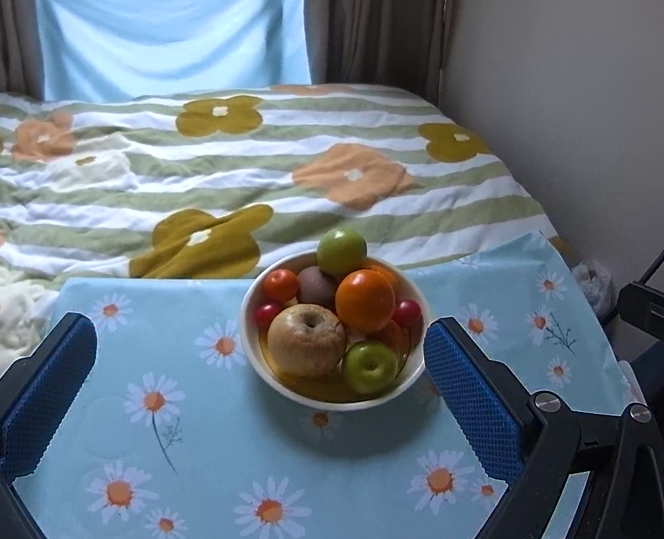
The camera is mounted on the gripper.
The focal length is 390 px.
Based on this photo, what's the distance between the orange at (365, 299) and the small green apple at (370, 366) in mm? Leave out the unit. 61
Based on this photo, what's the distance between pixel (166, 515) and pixel (218, 125) in mm? Leave out the unit. 1000
Based on this photo, what's the distance between the russet apple at (307, 338) and pixel (28, 283) in mm? Leave out the unit. 635
